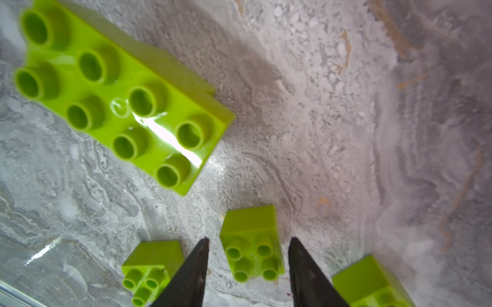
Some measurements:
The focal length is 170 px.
**Question:** Between the long brick at (119, 98) and the small brick at (251, 244), which lies closer to the gripper fingers? Tell me briefly.
**Answer:** The nearer one: the small brick.

